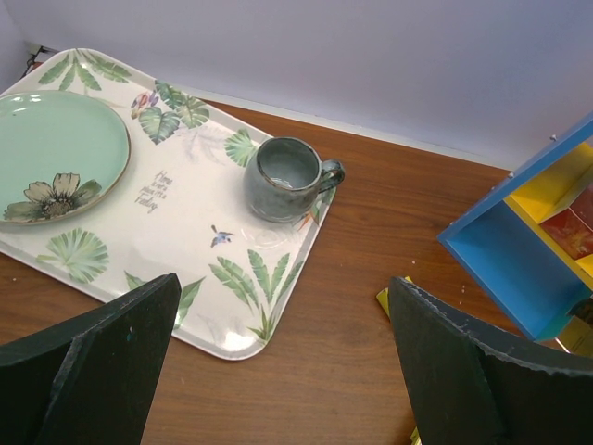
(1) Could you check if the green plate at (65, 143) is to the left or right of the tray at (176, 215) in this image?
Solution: left
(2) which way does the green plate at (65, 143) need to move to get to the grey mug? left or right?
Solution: right
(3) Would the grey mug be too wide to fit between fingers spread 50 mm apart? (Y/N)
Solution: Y
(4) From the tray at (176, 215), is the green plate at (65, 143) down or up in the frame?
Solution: up
